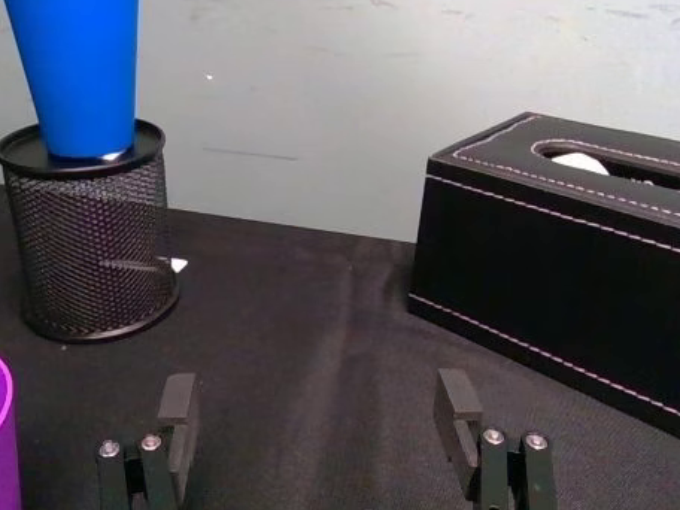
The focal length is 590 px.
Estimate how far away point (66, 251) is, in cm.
28.7
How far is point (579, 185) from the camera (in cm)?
26.7
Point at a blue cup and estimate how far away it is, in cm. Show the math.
Location: (75, 66)
Edges: (23, 67), (136, 67)
Apparent size = 136 - 23 = 113 px
True size ≈ 5.1 cm
Depth = focal length · true size / apparent size = 590 · 5.1 / 113 = 26.6 cm
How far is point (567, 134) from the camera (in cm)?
34.2
